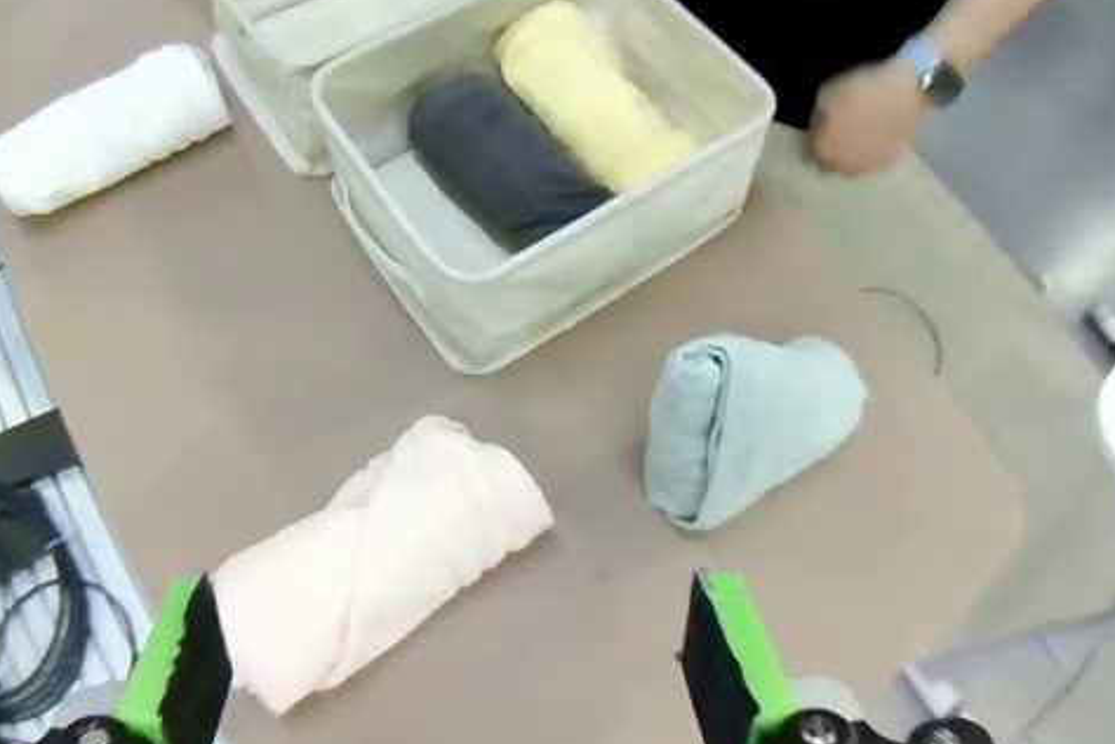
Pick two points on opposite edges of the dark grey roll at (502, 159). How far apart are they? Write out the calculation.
Physical size ≈ 8.6 cm
Endpoints: (460, 201), (539, 123)
Size in pixels = √((539 - 460)² + (201 - 123)²) = 111 px
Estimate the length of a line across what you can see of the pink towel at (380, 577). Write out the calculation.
Physical size ≈ 9.1 cm
Endpoints: (329, 507), (415, 624)
Size in pixels = √((415 - 329)² + (624 - 507)²) = 145 px
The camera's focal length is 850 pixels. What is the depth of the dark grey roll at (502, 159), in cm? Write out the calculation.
Distance = focal length · physical size / size in pixels = 850 · 8.6 / 111 = 65.9 cm
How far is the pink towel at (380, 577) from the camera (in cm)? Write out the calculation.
Distance = focal length · physical size / size in pixels = 850 · 9.1 / 145 = 53.3 cm
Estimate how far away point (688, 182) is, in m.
0.559
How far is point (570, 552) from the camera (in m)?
0.577
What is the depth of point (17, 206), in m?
0.652
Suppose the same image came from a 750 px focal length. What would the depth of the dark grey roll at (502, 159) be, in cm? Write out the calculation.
Distance = focal length · physical size / size in pixels = 750 · 8.6 / 111 = 58.1 cm
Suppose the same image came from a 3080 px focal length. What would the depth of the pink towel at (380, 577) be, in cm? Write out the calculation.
Distance = focal length · physical size / size in pixels = 3080 · 9.1 / 145 = 193.3 cm
